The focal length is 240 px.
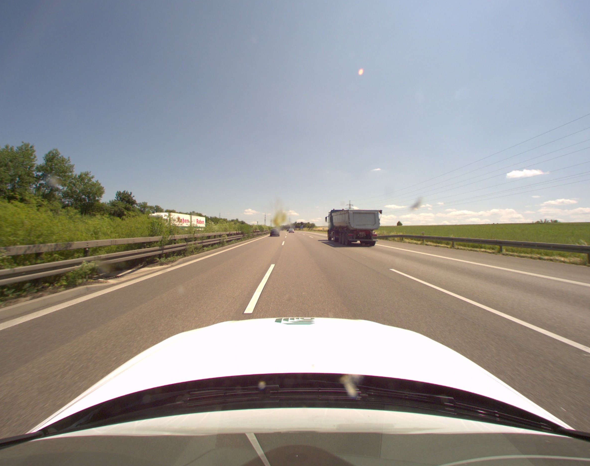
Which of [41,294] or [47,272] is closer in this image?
[41,294]

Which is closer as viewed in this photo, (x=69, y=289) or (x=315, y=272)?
(x=69, y=289)

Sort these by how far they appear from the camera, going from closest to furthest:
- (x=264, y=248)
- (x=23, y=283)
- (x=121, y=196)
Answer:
(x=23, y=283) < (x=264, y=248) < (x=121, y=196)

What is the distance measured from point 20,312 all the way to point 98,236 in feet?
12.3

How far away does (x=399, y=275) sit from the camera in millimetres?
7622

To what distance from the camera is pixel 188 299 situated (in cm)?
535

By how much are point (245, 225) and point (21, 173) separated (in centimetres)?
2622

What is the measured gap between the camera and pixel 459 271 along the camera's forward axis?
819 cm

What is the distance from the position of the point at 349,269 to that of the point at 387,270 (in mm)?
1260

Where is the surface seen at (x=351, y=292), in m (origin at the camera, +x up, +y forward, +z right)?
(-1.35, 5.66, 1.32)

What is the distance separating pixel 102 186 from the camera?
3980cm

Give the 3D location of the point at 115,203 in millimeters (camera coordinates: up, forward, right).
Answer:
(5413, 44100, -32946)

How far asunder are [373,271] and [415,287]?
2268 mm

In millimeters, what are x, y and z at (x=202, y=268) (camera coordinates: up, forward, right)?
(-1334, 9250, -3518)

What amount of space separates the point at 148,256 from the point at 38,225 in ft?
14.8

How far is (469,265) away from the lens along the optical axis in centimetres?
949

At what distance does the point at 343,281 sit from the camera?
272 inches

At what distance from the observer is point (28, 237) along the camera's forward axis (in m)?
5.23

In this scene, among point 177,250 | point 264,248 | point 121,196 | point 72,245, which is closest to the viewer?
point 72,245

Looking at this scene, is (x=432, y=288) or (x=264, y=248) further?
(x=264, y=248)

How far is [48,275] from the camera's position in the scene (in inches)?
221

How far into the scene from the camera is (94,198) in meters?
38.2

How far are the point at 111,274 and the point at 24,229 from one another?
3.69 meters
